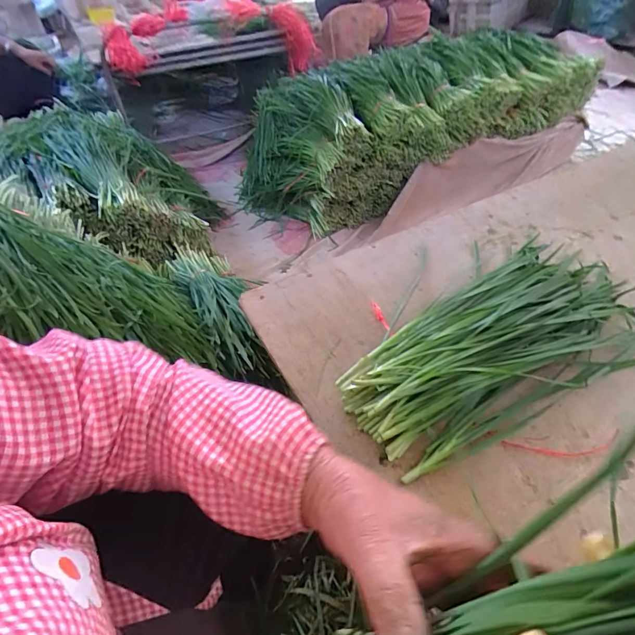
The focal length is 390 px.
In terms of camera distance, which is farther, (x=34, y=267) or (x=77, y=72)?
(x=77, y=72)

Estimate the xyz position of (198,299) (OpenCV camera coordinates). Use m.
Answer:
(-0.276, -0.042, 0.912)

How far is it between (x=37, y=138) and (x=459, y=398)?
1.264 metres

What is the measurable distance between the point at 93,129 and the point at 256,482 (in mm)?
1218

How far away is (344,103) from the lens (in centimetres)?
118.1

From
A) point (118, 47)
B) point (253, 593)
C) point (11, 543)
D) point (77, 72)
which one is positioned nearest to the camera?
point (11, 543)

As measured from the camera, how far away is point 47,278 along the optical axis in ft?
1.980

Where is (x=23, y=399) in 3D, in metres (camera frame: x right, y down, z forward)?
(-0.166, 0.046, 0.223)

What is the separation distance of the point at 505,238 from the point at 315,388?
0.401 m

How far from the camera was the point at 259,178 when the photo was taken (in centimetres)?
140.1

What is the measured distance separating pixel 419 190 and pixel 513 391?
1.000 m

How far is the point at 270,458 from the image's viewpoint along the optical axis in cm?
23.3

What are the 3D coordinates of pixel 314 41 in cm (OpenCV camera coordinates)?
(-1.3, -102.2, 145.9)

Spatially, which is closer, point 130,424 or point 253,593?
point 130,424

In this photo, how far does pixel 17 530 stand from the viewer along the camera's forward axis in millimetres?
184

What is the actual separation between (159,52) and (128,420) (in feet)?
5.042

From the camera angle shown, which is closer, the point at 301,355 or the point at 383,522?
the point at 383,522

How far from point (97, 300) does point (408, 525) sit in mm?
615

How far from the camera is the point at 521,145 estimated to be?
1.322 meters

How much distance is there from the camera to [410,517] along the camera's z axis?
8.12 inches

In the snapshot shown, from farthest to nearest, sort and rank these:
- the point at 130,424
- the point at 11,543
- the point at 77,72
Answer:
1. the point at 77,72
2. the point at 130,424
3. the point at 11,543

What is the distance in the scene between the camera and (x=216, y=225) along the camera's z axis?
4.263 feet

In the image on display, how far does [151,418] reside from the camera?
0.861 feet
